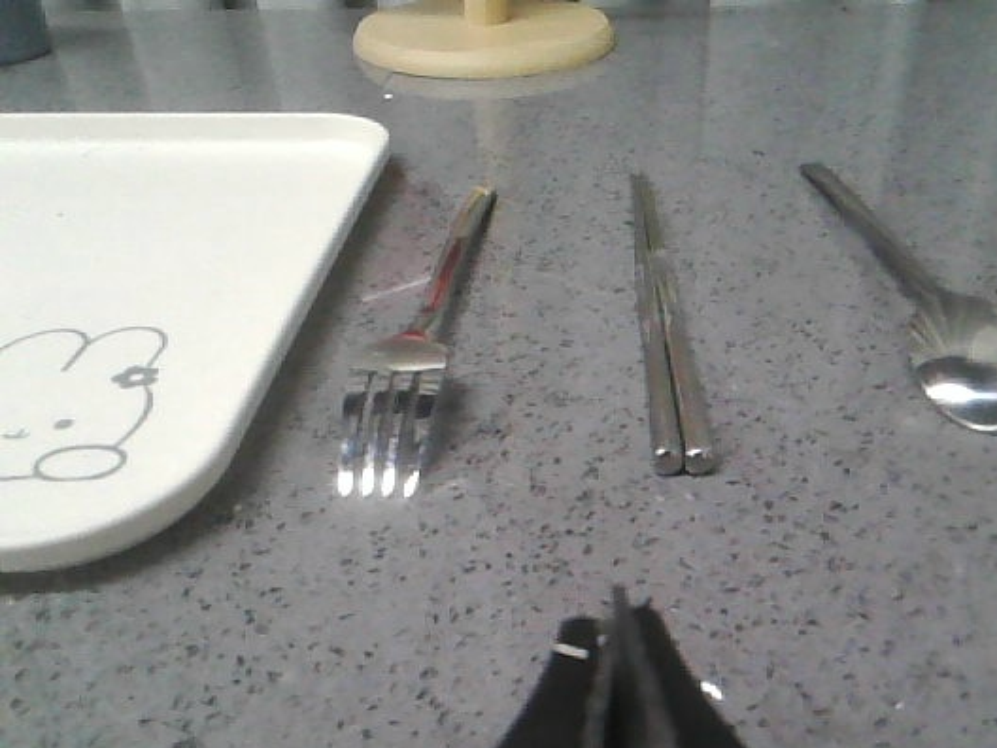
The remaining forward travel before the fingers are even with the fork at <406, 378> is 121 mm.
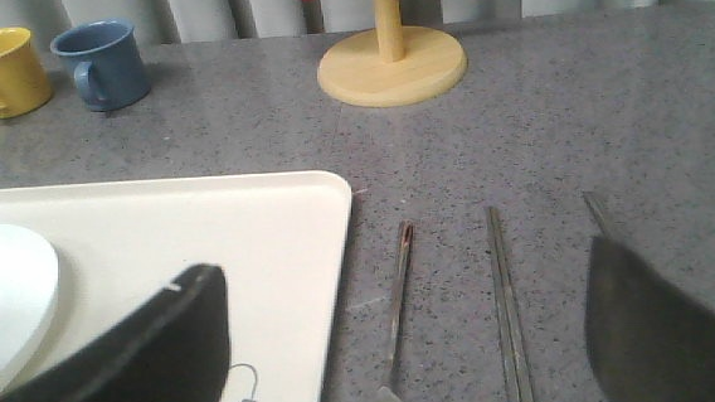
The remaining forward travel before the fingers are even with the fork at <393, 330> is 200 mm.
